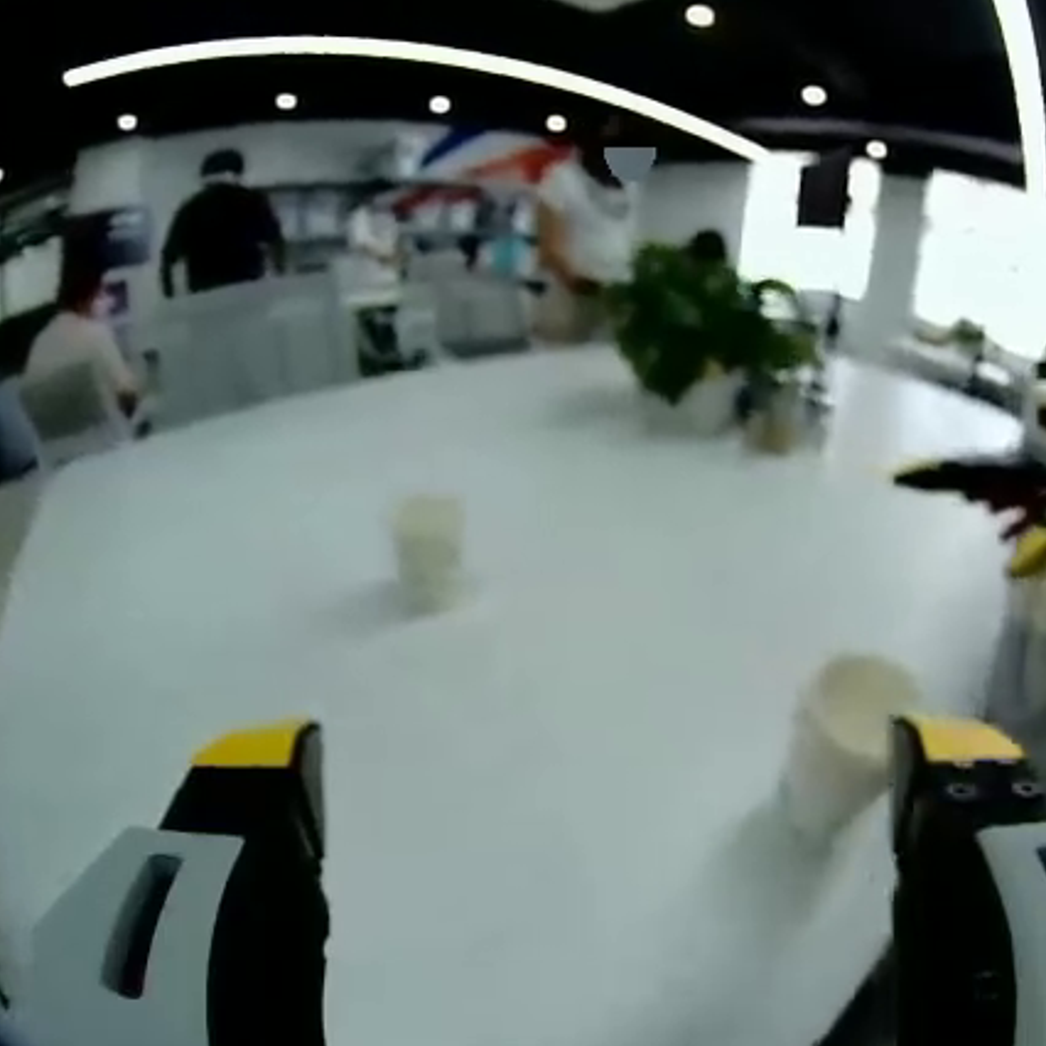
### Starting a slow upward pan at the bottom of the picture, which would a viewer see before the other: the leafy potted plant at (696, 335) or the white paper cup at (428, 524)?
The white paper cup

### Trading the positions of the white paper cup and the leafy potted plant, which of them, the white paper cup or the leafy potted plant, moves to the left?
The leafy potted plant

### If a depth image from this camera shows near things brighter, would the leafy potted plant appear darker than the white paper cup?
Yes

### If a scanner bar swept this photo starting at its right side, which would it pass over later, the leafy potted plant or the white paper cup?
The white paper cup

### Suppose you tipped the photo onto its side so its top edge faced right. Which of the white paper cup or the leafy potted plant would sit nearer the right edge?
The leafy potted plant

